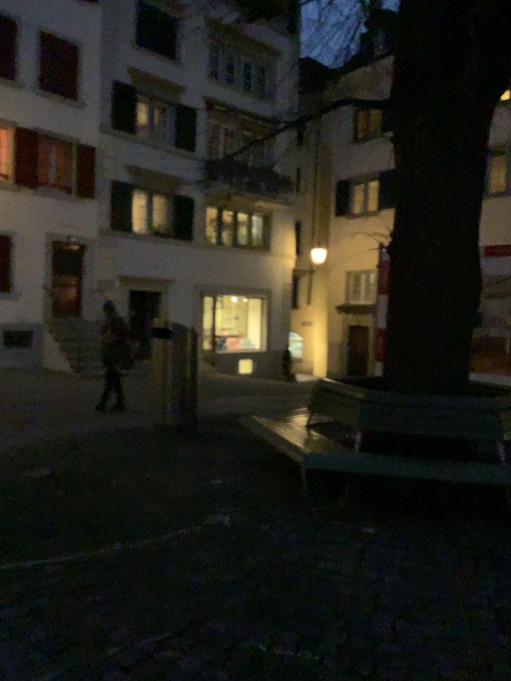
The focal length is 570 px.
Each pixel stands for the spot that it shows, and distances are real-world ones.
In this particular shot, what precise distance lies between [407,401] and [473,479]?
631 millimetres

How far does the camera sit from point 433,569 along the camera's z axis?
2.74 meters

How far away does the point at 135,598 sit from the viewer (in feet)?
7.71

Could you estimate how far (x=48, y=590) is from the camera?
93.3 inches

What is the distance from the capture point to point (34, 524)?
3129 millimetres

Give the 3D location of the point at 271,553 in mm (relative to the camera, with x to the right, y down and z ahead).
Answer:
(86, 1113, 2887)

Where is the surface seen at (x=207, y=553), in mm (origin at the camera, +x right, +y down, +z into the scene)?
(-235, 1105, 2867)

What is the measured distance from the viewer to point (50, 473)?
411 centimetres

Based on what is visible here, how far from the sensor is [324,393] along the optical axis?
436 cm

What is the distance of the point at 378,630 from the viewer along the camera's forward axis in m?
2.19

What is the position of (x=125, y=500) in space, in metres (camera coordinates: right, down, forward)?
(-0.82, 1.06, 3.61)

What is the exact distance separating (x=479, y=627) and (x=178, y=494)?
203 cm

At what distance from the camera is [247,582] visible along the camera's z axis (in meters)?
2.56

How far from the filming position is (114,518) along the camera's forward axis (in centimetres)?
329
